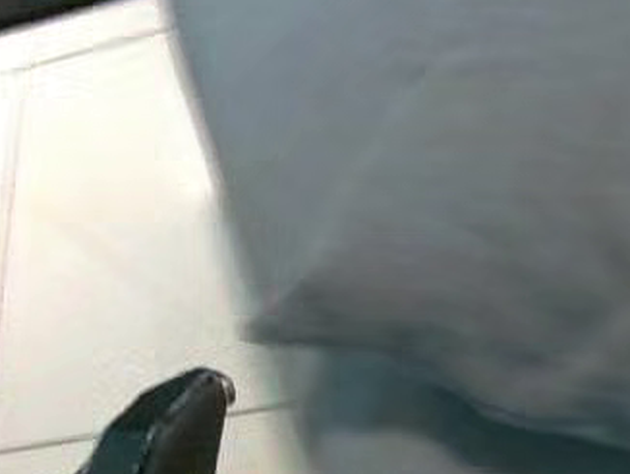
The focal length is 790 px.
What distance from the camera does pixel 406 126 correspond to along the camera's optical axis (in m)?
0.287

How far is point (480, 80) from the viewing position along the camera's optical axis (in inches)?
11.07

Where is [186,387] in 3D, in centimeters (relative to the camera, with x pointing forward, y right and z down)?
(9.8, -1.6, 1.9)

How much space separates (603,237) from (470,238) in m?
0.041

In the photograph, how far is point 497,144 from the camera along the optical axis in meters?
0.262

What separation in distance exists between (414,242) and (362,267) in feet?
0.067

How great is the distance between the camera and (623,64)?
0.258m

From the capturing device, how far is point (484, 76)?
281 mm

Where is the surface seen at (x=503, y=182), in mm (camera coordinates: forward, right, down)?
(253, 61, -17)

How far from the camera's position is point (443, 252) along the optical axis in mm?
251

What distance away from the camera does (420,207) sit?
0.260m

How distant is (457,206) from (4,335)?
0.774 m

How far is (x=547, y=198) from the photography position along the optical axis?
0.802 ft

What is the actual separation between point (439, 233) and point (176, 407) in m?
0.173

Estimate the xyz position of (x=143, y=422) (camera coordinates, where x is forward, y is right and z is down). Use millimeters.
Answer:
(86, -18, 20)

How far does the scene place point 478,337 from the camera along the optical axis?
24.7 cm
